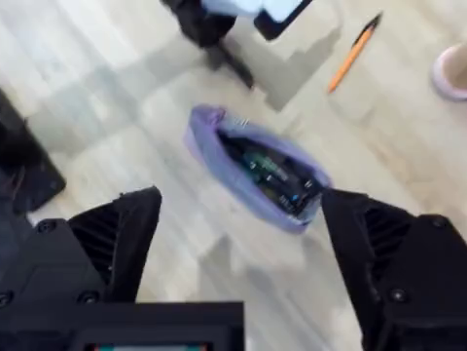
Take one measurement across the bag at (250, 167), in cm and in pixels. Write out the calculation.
Actual size ≈ 10.4 cm
Endpoints: (235, 196), (270, 131)
Size in pixels = √((270 - 235)² + (196 - 131)²) = 74 px
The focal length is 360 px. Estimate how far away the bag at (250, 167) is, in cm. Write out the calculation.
Distance from the camera = focal length · actual size / size in pixels = 360 · 10.4 / 74 = 50.6 cm
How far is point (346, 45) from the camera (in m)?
0.55
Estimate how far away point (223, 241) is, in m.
0.51
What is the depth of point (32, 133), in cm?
53.9
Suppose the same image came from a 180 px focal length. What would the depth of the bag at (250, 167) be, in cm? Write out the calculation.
Distance from the camera = focal length · actual size / size in pixels = 180 · 10.4 / 74 = 25.3 cm
